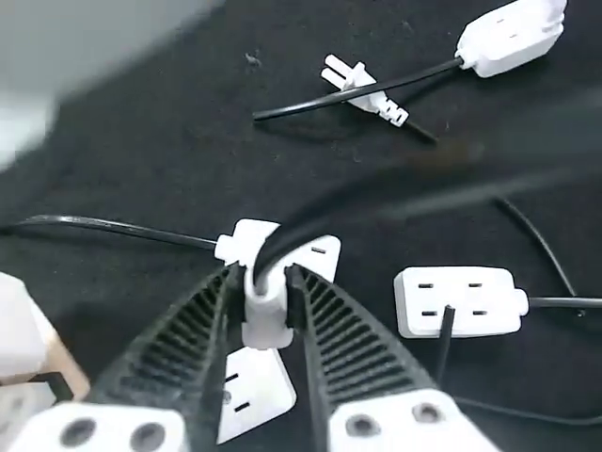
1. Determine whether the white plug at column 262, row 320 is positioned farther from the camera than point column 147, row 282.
Nope.
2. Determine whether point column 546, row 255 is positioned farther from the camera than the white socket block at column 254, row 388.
Yep.
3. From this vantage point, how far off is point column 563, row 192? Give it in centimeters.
I'd say 22.1 centimeters.
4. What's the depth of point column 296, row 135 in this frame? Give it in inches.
Approximately 9.3 inches.
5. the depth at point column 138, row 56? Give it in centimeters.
That's 25.9 centimeters.
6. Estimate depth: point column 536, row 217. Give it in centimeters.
Roughly 21.7 centimeters from the viewpoint.
